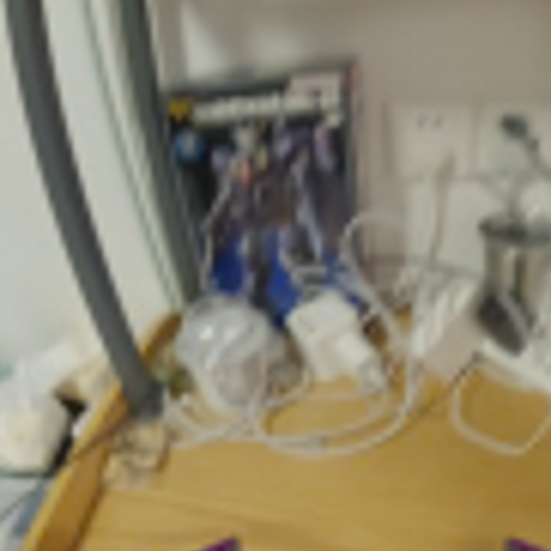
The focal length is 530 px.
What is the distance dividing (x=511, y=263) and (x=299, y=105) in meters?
0.260

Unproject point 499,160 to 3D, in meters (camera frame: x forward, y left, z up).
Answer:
(0.525, -0.234, 0.130)

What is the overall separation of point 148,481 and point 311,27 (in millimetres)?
485

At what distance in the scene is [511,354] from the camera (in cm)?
47.9

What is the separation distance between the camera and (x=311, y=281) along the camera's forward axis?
579 millimetres

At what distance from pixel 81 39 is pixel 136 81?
0.356 ft

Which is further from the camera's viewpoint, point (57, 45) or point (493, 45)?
point (57, 45)

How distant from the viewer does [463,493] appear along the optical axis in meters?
0.398

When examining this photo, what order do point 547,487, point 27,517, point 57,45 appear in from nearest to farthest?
point 547,487 → point 27,517 → point 57,45

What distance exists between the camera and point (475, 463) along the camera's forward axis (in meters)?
0.423

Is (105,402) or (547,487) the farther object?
(105,402)

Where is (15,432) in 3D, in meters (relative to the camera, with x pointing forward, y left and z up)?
(0.636, 0.363, -0.197)

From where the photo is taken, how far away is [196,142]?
1.727ft

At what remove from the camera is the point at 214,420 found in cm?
53.0

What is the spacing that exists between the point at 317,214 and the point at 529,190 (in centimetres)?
23.5

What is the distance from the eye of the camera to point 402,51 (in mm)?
502

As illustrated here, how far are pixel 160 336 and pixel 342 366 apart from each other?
0.230 m

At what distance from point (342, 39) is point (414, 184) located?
180mm

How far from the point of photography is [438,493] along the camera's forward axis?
40.5cm

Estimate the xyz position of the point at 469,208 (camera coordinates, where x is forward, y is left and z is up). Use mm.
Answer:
(565, -214, 79)

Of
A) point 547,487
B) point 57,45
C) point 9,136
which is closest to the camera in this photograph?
point 547,487

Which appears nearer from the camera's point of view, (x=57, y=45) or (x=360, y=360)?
(x=360, y=360)

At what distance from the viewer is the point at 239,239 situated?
57.7 centimetres
